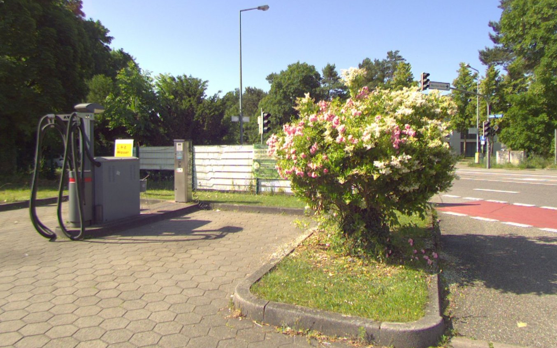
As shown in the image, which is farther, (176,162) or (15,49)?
(15,49)

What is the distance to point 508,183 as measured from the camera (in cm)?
1474

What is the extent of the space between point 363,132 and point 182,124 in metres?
14.5

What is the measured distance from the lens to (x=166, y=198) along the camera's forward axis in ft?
32.6

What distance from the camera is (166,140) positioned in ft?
60.5

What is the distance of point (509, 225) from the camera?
26.3ft

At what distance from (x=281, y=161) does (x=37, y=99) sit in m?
12.1

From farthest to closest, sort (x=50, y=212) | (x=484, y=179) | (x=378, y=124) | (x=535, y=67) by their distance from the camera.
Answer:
1. (x=535, y=67)
2. (x=484, y=179)
3. (x=50, y=212)
4. (x=378, y=124)

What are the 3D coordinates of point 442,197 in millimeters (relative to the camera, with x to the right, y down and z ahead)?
(4567, 613, 11797)

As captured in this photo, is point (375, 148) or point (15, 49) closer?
point (375, 148)

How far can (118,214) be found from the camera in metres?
7.17

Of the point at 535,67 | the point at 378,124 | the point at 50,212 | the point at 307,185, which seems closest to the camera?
the point at 378,124

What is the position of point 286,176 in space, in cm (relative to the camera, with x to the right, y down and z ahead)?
(9, 2, 488)

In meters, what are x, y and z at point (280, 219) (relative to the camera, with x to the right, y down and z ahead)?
(0.03, 0.87, 8.25)

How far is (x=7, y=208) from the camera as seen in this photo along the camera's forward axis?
897 centimetres

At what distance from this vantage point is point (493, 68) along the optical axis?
46.6m

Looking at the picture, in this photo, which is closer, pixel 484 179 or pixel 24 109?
pixel 24 109

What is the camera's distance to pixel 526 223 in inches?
328

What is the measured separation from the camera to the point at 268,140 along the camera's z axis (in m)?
5.62

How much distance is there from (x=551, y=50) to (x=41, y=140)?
1420 inches

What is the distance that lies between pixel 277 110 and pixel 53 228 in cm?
6203

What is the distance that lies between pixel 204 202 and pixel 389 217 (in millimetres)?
4569

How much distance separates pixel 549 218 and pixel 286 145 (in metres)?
6.59
